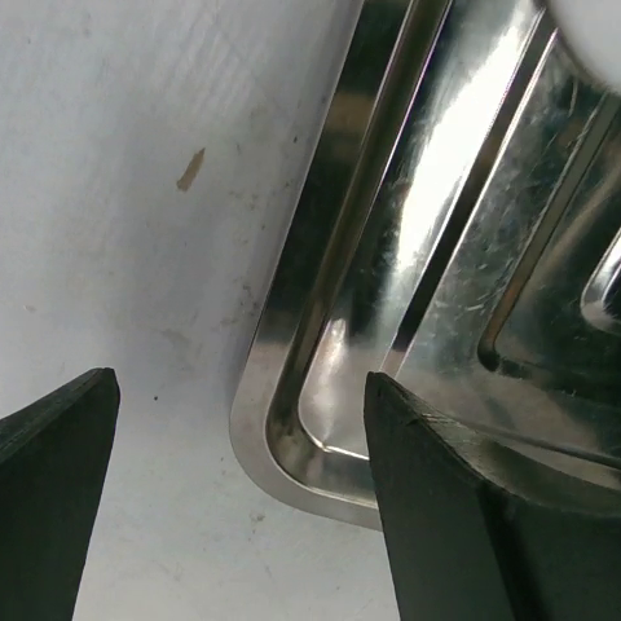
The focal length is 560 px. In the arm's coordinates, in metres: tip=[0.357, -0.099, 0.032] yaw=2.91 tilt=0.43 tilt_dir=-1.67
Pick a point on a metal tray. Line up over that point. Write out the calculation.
Metal tray: at (500, 186)
Spot straight below the gripper: (244, 352)
Error right in the picture ≈ 0.066 m
Error up in the picture ≈ 0.047 m
Picture right, in the arm's axes = (cos(yaw), sin(yaw)) = (cos(2.91), sin(2.91)) = (-0.973, 0.230)
Picture up, in the arm's axes = (-sin(yaw), cos(yaw)) = (-0.230, -0.973)
Move = error right × picture right + error up × picture up = 0.066 × (-0.973, 0.230) + 0.047 × (-0.230, -0.973) = (-0.075, -0.031) m
Target = tip + move = (0.357, -0.099) + (-0.075, -0.031) = (0.282, -0.130) m
Length of the move = √((-0.075)² + (-0.031)²) = 0.081 m
Lined up before the move (within 0.02 m)? 0.081 ≥ 0.02, so no
